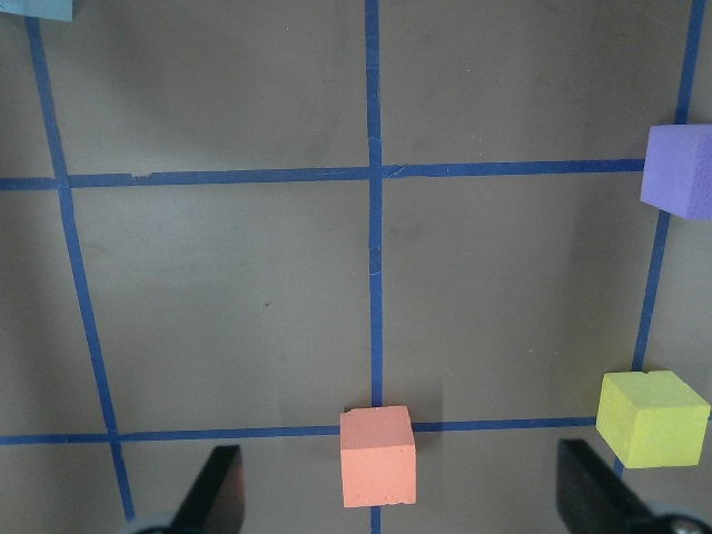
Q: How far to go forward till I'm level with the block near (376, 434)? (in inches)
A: Close to 10.4 inches.
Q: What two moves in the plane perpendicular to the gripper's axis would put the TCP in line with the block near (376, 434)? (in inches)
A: Move the gripper 0.1 inches right and 4.4 inches down.
